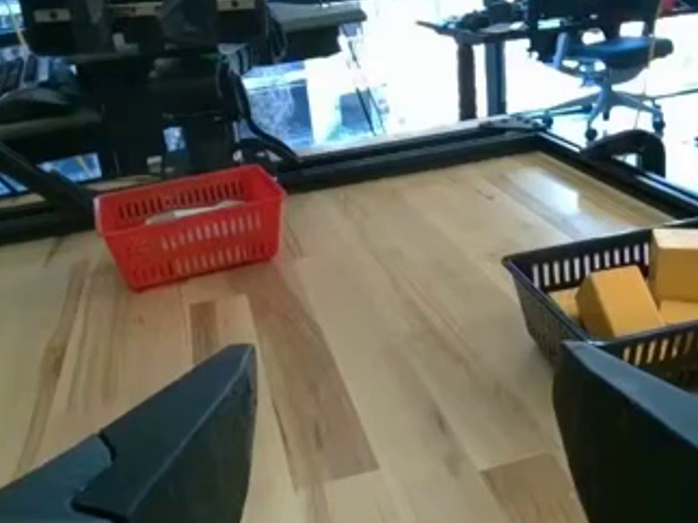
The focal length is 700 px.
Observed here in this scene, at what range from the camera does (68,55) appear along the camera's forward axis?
0.57 m

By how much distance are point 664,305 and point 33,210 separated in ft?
2.08

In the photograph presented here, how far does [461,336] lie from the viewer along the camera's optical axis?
463 mm

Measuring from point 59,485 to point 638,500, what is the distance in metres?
0.06

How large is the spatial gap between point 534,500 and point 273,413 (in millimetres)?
155

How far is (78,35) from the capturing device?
544 mm

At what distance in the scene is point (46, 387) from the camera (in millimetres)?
457

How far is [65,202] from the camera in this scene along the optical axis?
28.37 inches

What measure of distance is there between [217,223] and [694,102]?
3862 mm

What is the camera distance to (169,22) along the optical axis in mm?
503

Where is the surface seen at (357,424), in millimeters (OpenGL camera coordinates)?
(5, -90, -388)

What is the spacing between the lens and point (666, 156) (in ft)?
2.31

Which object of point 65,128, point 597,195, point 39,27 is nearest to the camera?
point 39,27

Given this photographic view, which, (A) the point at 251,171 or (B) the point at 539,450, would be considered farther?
(A) the point at 251,171

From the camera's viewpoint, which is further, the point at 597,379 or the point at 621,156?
the point at 621,156

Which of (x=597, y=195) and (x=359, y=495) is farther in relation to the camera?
(x=597, y=195)

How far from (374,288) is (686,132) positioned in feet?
11.41

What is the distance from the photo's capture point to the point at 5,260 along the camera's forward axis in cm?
67.5

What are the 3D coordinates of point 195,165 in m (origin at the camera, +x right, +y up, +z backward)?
(-0.158, 0.100, -0.725)

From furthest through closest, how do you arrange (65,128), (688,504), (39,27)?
(65,128) > (39,27) > (688,504)

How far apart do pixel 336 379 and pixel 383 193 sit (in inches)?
13.55

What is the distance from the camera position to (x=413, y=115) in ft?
11.29

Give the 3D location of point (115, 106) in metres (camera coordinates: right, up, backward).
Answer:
(-0.320, 0.212, -0.959)
